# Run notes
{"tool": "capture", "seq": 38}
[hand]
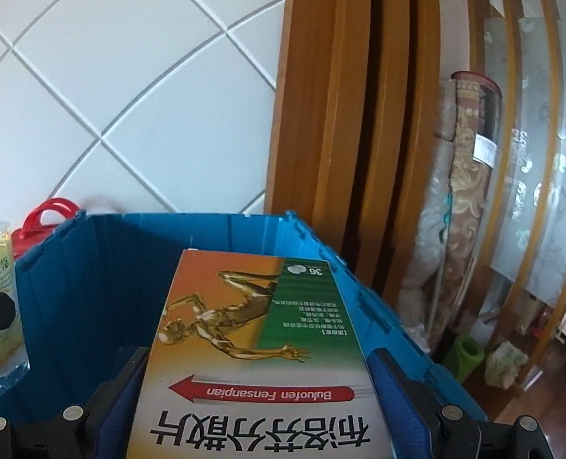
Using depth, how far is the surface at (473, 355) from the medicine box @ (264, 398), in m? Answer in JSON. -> {"result_m": 1.166}
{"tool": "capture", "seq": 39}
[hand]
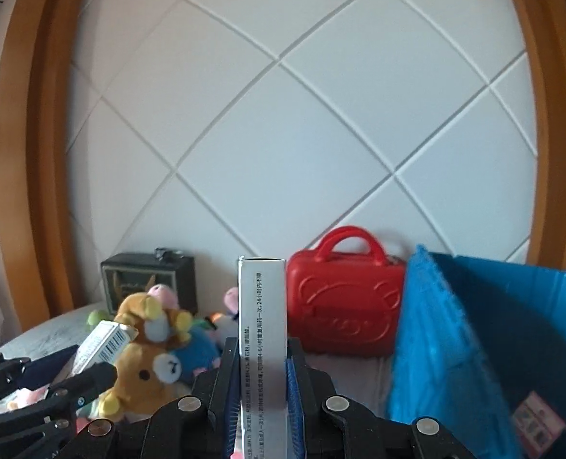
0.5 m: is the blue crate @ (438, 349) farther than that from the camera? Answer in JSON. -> {"result": false}
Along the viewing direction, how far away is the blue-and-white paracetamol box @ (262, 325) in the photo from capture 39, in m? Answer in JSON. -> {"result_m": 0.108}
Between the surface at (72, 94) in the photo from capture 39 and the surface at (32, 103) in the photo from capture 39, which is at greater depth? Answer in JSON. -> {"result": "surface at (72, 94) in the photo from capture 39"}
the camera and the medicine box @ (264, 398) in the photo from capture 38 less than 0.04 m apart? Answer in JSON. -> {"result": false}
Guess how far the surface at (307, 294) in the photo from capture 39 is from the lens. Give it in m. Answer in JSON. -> {"result_m": 0.631}
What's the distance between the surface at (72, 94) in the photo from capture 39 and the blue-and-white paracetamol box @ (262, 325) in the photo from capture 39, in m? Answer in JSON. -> {"result_m": 1.148}
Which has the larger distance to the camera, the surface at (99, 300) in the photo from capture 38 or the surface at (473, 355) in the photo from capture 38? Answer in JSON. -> {"result": "surface at (473, 355) in the photo from capture 38"}
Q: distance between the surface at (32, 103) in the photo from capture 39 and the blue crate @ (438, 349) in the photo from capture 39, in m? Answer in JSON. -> {"result_m": 1.227}
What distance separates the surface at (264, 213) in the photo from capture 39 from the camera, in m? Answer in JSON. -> {"result_m": 0.785}
